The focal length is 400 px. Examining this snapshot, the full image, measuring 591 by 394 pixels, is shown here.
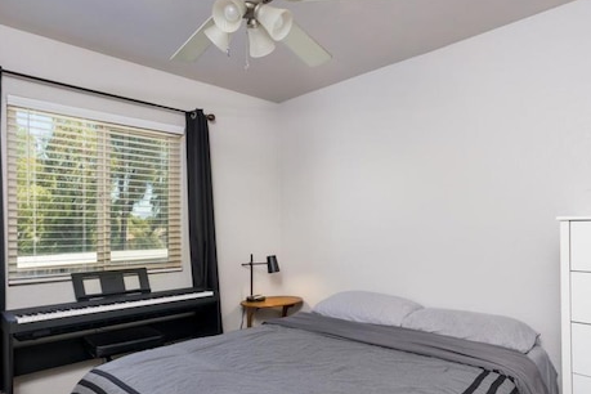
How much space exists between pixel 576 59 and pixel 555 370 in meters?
1.80

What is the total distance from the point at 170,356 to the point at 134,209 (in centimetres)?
153

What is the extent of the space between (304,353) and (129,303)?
129 cm

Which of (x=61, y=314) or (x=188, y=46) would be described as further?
(x=61, y=314)

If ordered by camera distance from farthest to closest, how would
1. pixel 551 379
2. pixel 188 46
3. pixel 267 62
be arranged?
pixel 267 62 > pixel 551 379 > pixel 188 46

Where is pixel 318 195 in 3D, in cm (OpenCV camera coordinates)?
(22, -1, 376)

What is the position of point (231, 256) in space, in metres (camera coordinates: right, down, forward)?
(-0.61, 0.57, 3.71)

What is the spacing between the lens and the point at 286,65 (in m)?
3.22

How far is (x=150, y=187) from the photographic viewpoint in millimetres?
3279

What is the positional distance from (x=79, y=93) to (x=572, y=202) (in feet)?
10.9

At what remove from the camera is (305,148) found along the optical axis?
3903 millimetres

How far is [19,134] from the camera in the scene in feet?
8.73

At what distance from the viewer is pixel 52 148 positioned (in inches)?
110

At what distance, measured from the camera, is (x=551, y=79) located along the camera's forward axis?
2467 mm

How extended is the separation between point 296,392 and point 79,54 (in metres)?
2.74

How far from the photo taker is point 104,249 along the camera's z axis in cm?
299

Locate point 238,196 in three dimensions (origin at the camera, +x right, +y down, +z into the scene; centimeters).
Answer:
(-54, 0, 381)

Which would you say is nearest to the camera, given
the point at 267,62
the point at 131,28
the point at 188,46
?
the point at 188,46

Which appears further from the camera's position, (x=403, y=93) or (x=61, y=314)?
(x=403, y=93)

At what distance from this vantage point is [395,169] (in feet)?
10.5

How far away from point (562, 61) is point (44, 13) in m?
3.09

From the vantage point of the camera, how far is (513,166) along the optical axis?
2589mm

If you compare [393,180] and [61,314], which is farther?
[393,180]
